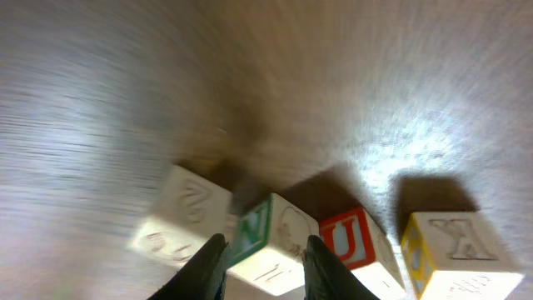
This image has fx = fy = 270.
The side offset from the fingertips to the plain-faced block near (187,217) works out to 1.2 inches left.
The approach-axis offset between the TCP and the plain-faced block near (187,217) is 0.6 inches.
